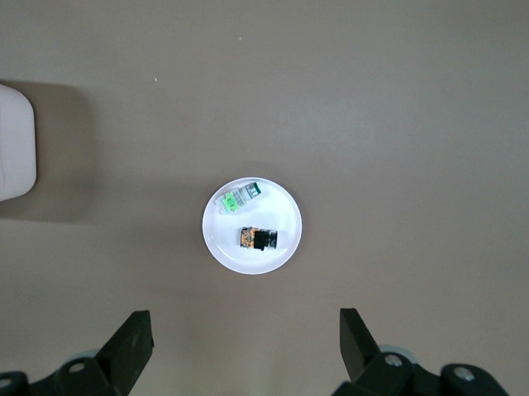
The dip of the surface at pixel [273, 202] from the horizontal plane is 12 deg.
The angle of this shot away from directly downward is 9 deg.
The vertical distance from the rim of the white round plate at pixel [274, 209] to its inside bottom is 14 mm.
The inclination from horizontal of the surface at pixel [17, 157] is 79 deg.
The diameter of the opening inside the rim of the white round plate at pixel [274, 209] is 171 mm.
